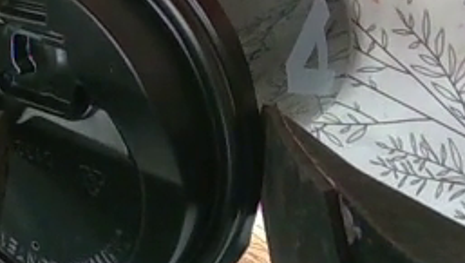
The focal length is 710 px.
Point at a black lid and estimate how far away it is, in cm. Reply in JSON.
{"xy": [91, 33], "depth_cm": 13.0}
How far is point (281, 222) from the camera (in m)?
0.125
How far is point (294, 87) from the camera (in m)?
0.192
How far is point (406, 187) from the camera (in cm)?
21.2
